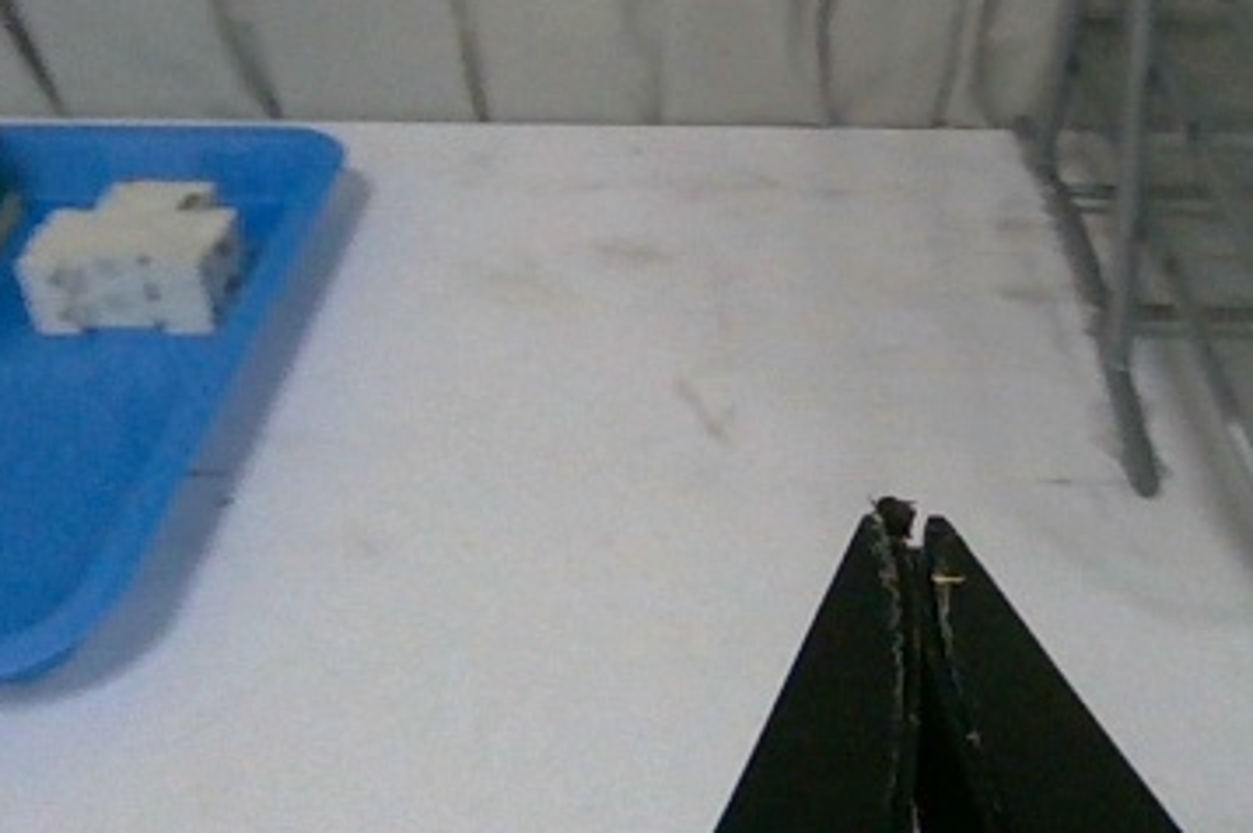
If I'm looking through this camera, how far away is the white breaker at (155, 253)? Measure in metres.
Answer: 0.557 m
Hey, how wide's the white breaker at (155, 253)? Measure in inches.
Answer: 3.4 in
